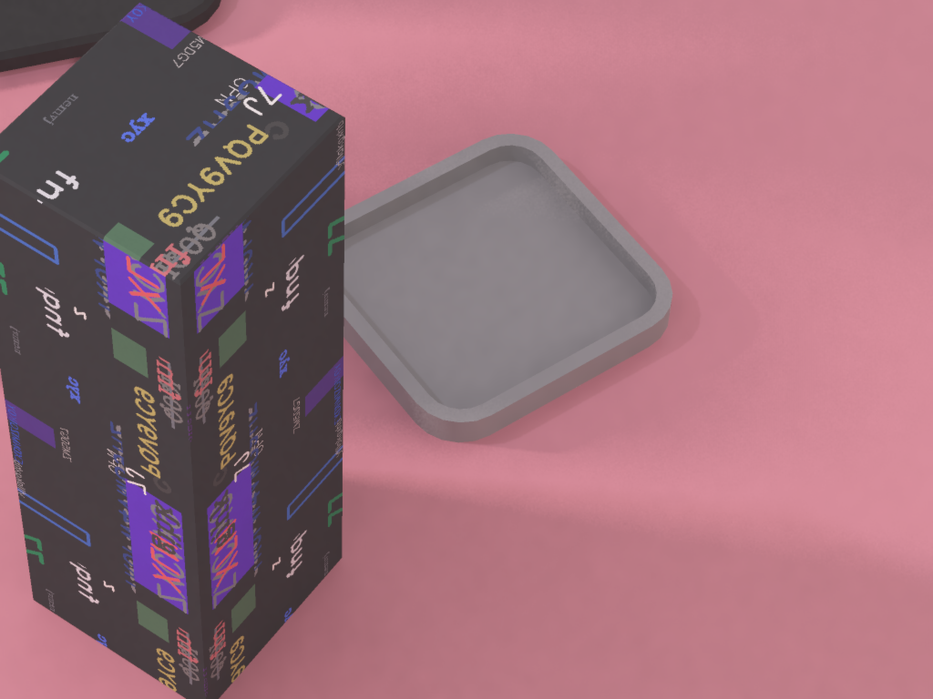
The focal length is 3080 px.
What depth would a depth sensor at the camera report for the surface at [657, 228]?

103.4 centimetres

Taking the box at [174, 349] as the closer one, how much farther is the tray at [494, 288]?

23.8 centimetres

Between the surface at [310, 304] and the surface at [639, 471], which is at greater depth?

the surface at [639, 471]

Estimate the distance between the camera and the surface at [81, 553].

89.3 centimetres

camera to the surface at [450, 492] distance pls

96.7 centimetres

